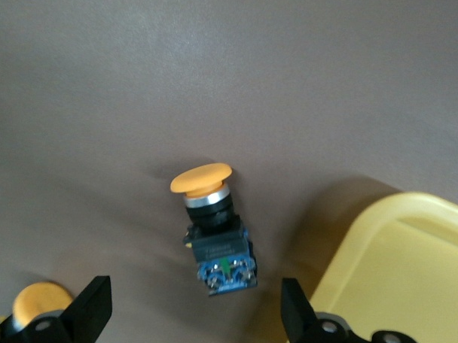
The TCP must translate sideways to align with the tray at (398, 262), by 13.6 centimeters to the right.
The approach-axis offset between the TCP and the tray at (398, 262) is 3.6 centimeters.
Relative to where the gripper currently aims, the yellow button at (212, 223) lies 0.7 centimeters to the right and 3.2 centimeters up.
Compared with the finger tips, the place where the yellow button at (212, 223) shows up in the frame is higher.
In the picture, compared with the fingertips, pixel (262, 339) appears lower.
